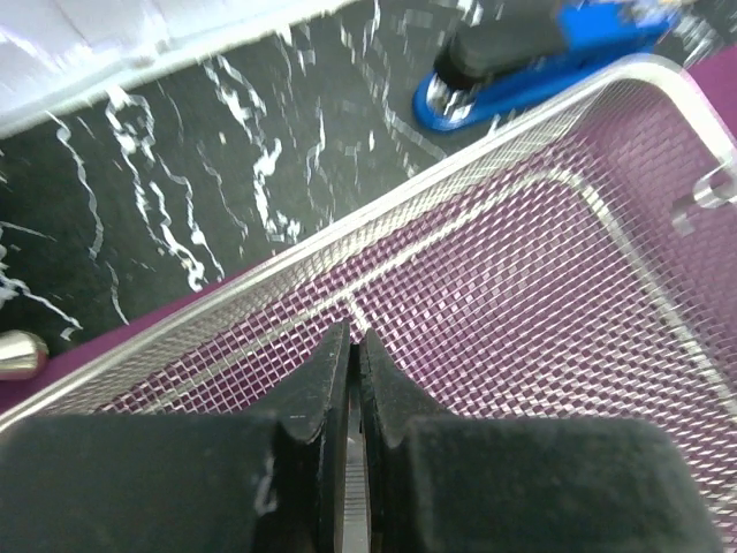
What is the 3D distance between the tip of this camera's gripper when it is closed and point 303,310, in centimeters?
10.0

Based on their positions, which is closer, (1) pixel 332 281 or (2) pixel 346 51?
(1) pixel 332 281

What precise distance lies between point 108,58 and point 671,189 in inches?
12.45

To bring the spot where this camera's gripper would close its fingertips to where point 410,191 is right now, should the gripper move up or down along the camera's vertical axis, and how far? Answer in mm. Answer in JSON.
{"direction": "up", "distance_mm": 56}

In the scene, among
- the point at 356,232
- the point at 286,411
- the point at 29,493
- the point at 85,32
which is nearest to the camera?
the point at 29,493

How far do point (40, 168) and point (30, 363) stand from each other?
0.110 metres

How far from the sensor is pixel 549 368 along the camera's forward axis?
0.251 m

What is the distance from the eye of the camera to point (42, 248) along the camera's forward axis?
0.809ft

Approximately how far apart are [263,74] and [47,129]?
5.00 inches

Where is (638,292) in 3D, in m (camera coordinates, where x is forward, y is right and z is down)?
(0.259, 0.161, 0.007)

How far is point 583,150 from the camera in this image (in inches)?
10.31

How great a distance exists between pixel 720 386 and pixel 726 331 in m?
0.036

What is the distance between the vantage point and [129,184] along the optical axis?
25.4cm

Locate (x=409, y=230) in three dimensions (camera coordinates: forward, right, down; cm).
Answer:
(25.2, 2.7, -2.7)

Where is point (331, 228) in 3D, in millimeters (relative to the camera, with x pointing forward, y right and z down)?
(188, -12, -21)

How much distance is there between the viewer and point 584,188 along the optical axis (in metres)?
0.264

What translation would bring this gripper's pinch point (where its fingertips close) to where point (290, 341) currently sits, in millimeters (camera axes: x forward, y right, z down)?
(93, -35, 14)

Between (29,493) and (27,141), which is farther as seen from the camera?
(27,141)

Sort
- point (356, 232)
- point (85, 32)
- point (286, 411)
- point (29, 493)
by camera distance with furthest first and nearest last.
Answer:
1. point (85, 32)
2. point (356, 232)
3. point (286, 411)
4. point (29, 493)

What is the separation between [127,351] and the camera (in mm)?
179

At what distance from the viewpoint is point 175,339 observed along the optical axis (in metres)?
0.199

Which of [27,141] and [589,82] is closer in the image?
[589,82]

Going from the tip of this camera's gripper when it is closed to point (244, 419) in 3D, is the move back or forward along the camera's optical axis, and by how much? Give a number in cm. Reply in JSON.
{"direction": "back", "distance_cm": 11.6}

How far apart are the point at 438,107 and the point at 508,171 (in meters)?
0.055

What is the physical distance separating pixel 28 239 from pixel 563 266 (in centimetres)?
30.1

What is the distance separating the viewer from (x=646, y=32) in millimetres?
245

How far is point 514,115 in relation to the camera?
27.3 centimetres
